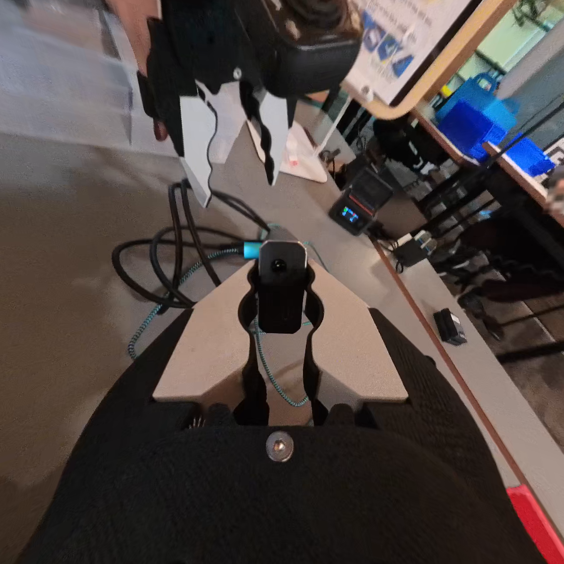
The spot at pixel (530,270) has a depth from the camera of 1.201 metres.
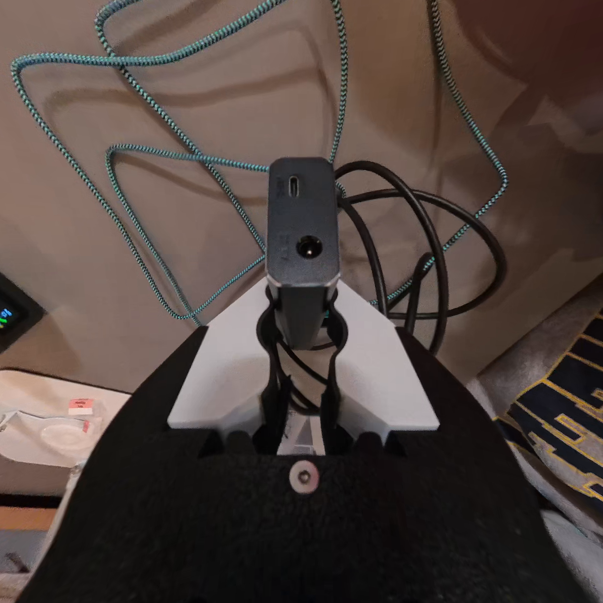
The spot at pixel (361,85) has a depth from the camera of 0.159 metres.
